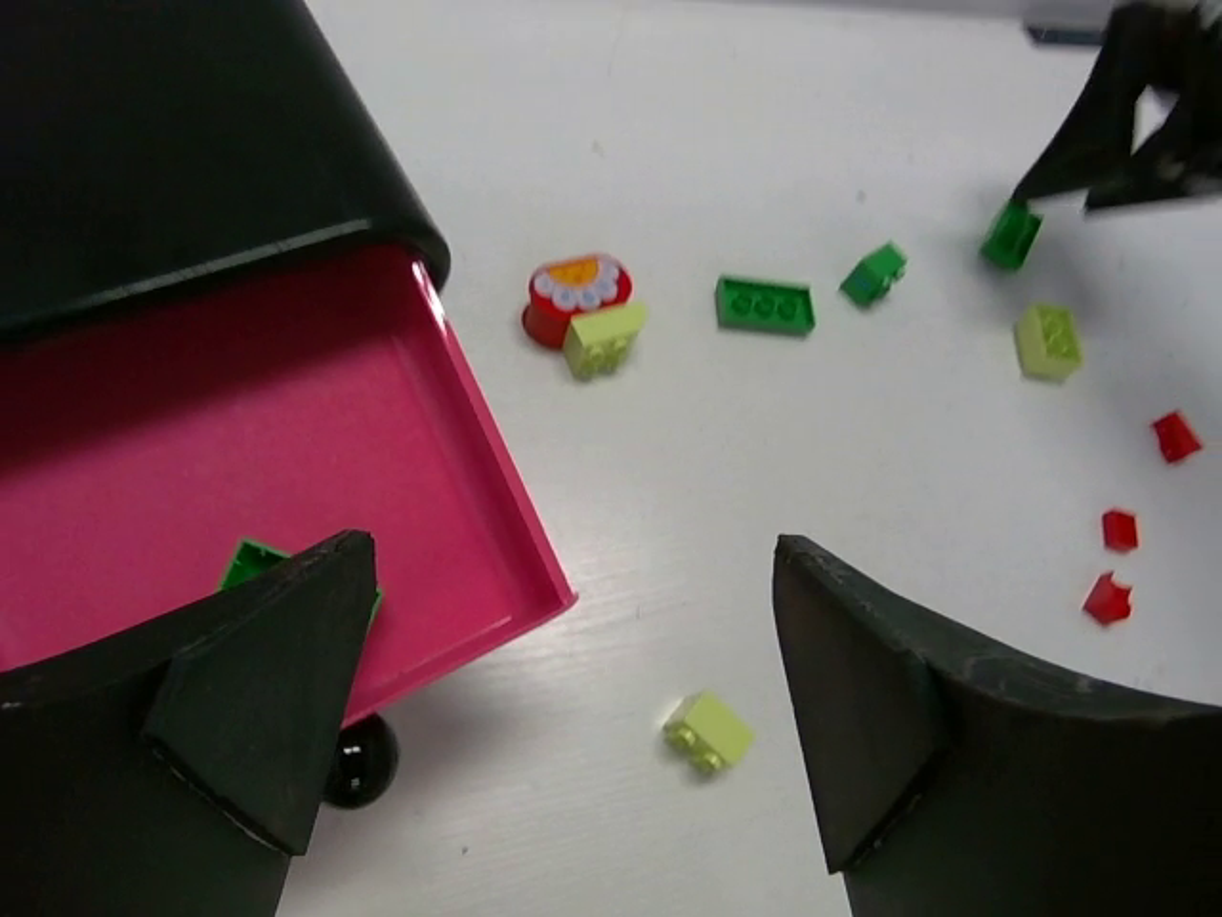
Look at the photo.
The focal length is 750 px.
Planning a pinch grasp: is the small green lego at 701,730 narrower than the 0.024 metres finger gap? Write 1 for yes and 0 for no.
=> 0
